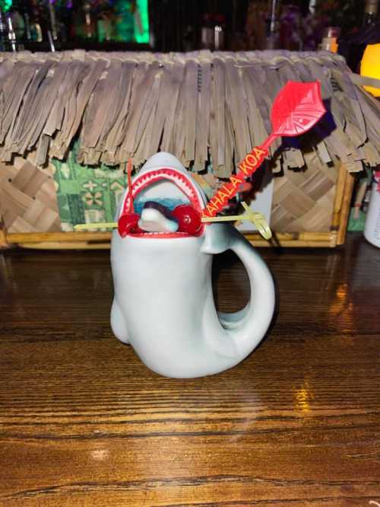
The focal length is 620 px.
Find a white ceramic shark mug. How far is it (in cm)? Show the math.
Pixel: (182, 285)
Opposite edges: (147, 161), (208, 373)
Size in pixels = √((208 - 147)² + (373 - 161)²) = 221 px
Real size ≈ 16.5 cm
Depth = focal length · real size / size in pixels = 620 · 16.5 / 221 = 46.3 cm
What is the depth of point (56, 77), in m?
0.615
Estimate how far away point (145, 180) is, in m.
0.452
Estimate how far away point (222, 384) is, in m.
0.491
